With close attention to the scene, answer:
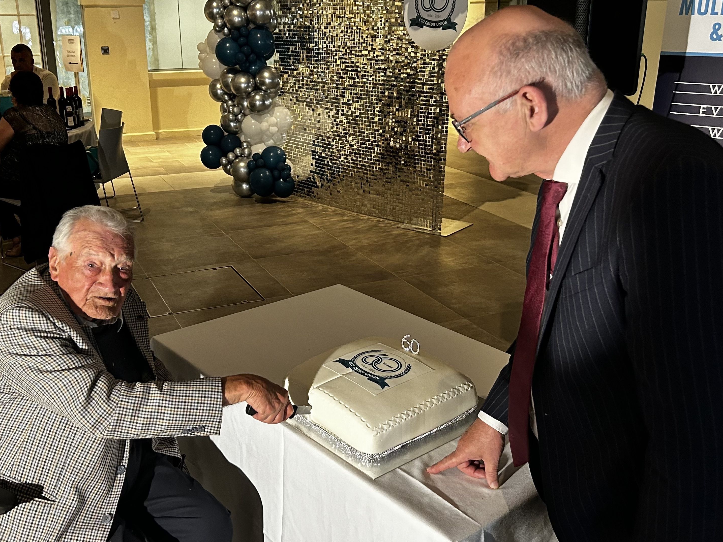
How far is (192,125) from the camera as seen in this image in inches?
453

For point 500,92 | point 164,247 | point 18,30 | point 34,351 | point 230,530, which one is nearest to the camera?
point 500,92

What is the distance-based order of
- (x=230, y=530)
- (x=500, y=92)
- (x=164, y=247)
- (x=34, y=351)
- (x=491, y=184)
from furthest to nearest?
1. (x=491, y=184)
2. (x=164, y=247)
3. (x=230, y=530)
4. (x=34, y=351)
5. (x=500, y=92)

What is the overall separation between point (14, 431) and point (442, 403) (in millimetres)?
1016

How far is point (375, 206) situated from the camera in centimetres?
682

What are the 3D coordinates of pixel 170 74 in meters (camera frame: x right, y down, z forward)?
(-2.99, -3.08, 11.08)

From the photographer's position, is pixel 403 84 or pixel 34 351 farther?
pixel 403 84

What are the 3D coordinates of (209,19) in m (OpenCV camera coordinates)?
(-1.47, -2.43, 6.84)

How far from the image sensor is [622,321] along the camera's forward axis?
1.04m

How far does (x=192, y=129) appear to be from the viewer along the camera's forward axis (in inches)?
454

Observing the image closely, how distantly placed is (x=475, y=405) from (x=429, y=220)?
4821 mm

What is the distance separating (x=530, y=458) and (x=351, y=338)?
36.5 inches

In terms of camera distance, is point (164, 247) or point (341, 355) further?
point (164, 247)

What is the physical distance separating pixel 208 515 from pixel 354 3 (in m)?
5.34

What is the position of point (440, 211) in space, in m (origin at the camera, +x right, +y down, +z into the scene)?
(0.69, -0.52, 6.29)

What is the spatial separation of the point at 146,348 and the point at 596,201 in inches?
57.4

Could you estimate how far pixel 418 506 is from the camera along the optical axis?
1.38 metres

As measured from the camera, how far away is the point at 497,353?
218 centimetres

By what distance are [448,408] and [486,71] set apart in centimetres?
79

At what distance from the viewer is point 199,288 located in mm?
4908

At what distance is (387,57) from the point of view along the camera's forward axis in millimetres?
6188

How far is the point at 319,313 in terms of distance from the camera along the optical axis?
2.47m

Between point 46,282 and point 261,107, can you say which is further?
point 261,107
